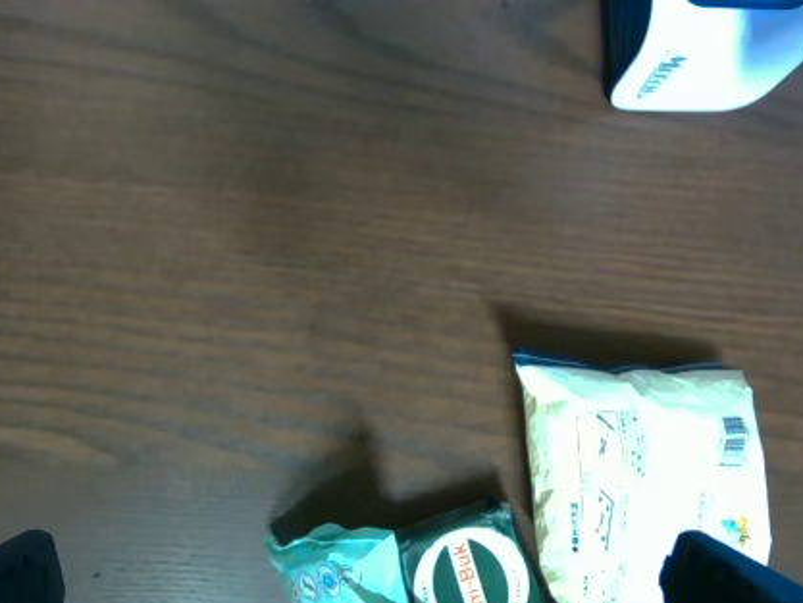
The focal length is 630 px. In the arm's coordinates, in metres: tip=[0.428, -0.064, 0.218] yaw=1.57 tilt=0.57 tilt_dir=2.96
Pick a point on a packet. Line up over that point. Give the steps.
Packet: at (646, 451)
Going straight down, the gripper lands at: (303, 461)
Error right in the picture ≈ 0.149 m
Error up in the picture ≈ 0.009 m
Picture right, in the arm's axes = (cos(yaw), sin(yaw)) = (cos(1.57), sin(1.57)) = (0.001, 1.000)
Picture up, in the arm's axes = (-sin(yaw), cos(yaw)) = (-1.000, 0.001)
Move = error right × picture right + error up × picture up = 0.149 × (0.001, 1.000) + 0.009 × (-1.000, 0.001) = (-0.009, 0.149) m
New position = tip + move = (0.428, -0.064) + (-0.009, 0.149) = (0.419, 0.085) m
Distance to move = √((-0.009)² + 0.149²) = 0.149 m
Lined up before the move (within 0.02 m)? 0.149 ≥ 0.02, so no
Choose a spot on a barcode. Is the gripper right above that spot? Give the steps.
Barcode: at (734, 430)
Going straight down, the gripper lands at: (303, 461)
Error right in the picture ≈ 0.201 m
Error up in the picture ≈ 0.018 m
Picture right, in the arm's axes = (cos(yaw), sin(yaw)) = (cos(1.57), sin(1.57)) = (0.001, 1.000)
Picture up, in the arm's axes = (-sin(yaw), cos(yaw)) = (-1.000, 0.001)
Move = error right × picture right + error up × picture up = 0.201 × (0.001, 1.000) + 0.018 × (-1.000, 0.001) = (-0.018, 0.201) m
New position = tip + move = (0.428, -0.064) + (-0.018, 0.201) = (0.410, 0.137) m
Distance to move = √((-0.018)² + 0.201²) = 0.202 m
Lined up (within 0.02 m)? 0.202 ≥ 0.02, so no
